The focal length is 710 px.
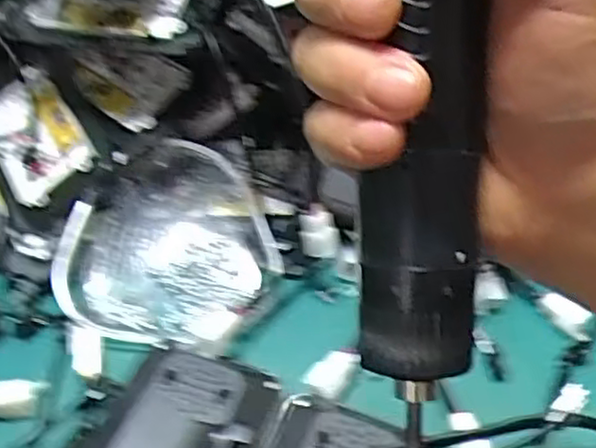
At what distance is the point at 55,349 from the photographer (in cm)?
45.4

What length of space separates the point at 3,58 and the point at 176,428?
36.1 centimetres

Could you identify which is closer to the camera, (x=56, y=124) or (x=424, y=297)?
(x=424, y=297)

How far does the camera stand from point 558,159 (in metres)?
0.195

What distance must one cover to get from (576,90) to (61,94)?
0.447 m

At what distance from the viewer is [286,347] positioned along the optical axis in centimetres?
46.1

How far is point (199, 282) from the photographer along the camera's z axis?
1.635 ft

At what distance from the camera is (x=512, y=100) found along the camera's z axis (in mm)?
190

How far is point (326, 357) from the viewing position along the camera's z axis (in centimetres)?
44.6

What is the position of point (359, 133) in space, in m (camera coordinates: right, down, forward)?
(0.016, -0.024, 0.185)

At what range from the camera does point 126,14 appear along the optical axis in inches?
19.93

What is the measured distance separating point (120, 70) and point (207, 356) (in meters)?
0.243

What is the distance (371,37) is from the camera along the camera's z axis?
18.2 cm

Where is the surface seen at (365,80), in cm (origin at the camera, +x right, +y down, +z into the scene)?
(1.7, -3.6, 18.1)

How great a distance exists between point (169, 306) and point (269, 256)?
3.27 inches

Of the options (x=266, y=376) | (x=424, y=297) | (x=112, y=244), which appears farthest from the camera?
(x=112, y=244)

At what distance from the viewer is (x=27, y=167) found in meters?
0.510

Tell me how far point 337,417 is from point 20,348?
0.689 ft

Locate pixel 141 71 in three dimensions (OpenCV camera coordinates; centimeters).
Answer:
(-11.8, -11.5, 53.8)

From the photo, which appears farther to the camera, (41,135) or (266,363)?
(41,135)

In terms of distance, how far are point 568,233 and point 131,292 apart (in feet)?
1.113

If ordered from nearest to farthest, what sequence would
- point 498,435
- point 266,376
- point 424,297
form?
point 424,297 → point 498,435 → point 266,376

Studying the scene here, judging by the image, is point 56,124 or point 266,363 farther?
point 56,124
